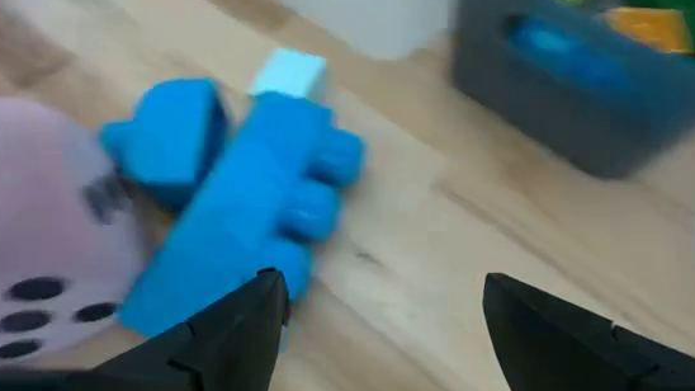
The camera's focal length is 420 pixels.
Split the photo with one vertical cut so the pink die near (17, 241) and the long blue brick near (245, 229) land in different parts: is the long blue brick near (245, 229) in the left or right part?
Right.
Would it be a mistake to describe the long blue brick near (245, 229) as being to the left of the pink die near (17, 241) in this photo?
Yes.
